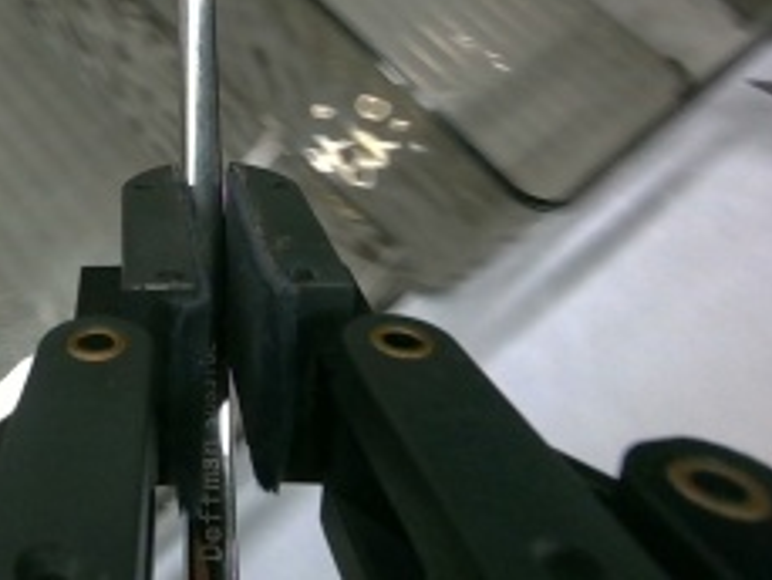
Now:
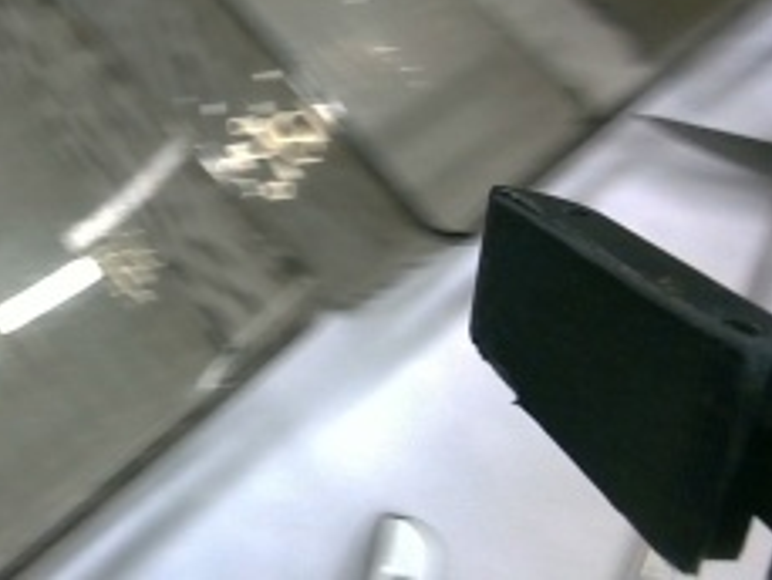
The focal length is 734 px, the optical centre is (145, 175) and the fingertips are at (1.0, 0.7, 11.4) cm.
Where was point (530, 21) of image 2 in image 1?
out of view
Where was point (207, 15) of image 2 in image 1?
[284, 5]
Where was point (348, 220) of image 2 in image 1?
[443, 199]
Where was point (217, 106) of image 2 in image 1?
[299, 95]
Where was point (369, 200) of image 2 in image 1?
[465, 177]
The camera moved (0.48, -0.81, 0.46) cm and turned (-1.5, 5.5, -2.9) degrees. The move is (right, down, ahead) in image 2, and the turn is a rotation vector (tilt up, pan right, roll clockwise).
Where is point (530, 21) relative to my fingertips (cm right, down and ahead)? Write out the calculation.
Same point in image 1: out of view, so can't triangulate
Depth: about 30.0 cm
Right of the camera: about 15.9 cm
Down from the camera: about -6.3 cm
Offset = (right, down, depth) - fingertips = (15.9, -6.3, 30.0) - (1.0, 0.7, 11.4) = (14.9, -7.0, 18.6) cm
Between the fingers? no
